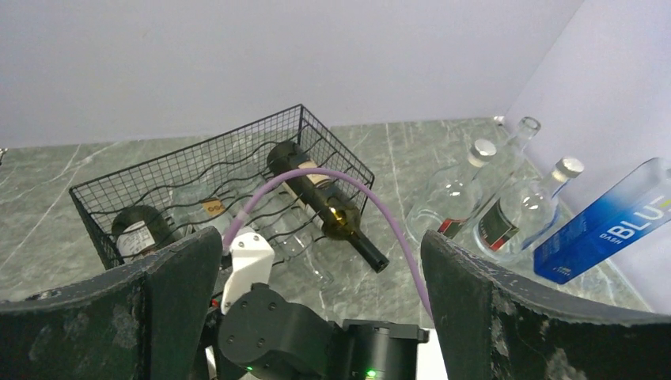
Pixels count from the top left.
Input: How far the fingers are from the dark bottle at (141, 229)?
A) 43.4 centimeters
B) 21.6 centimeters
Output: A) 43.4 centimeters
